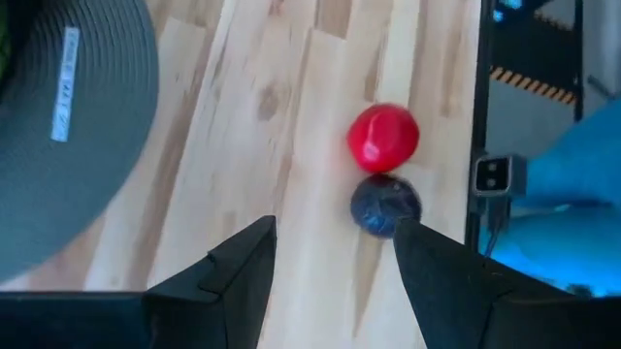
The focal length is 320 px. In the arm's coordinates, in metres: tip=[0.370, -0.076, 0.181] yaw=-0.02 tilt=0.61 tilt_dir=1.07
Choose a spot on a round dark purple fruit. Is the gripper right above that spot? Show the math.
Round dark purple fruit: at (384, 198)
Where the gripper would land: (260, 235)
Gap right in the image ≈ 0.101 m
Gap up in the image ≈ 0.032 m
Image right, in the arm's axes = (cos(yaw), sin(yaw)) = (cos(-0.02), sin(-0.02)) = (1.000, -0.020)
Image up, in the arm's axes = (-sin(yaw), cos(yaw)) = (0.020, 1.000)
Move = gap right * image right + gap up * image up = 0.101 * (1.000, -0.020) + 0.032 * (0.020, 1.000) = (0.102, 0.030) m
Goal = tip + move = (0.370, -0.076) + (0.102, 0.030) = (0.472, -0.046) m
Length of the move = sqrt(0.102^2 + 0.030^2) = 0.106 m
Lined up (within 0.02 m)? 0.106 >= 0.02, so no
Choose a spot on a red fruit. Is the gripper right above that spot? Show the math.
Red fruit: at (384, 132)
Where the gripper would land: (260, 235)
Gap right in the image ≈ 0.100 m
Gap up in the image ≈ 0.090 m
Image right, in the arm's axes = (cos(yaw), sin(yaw)) = (cos(-0.02), sin(-0.02)) = (1.000, -0.020)
Image up, in the arm's axes = (-sin(yaw), cos(yaw)) = (0.020, 1.000)
Move = gap right * image right + gap up * image up = 0.100 * (1.000, -0.020) + 0.090 * (0.020, 1.000) = (0.102, 0.088) m
Goal = tip + move = (0.370, -0.076) + (0.102, 0.088) = (0.472, 0.012) m
Length of the move = sqrt(0.102^2 + 0.088^2) = 0.135 m
Lined up (within 0.02 m)? 0.135 >= 0.02, so no
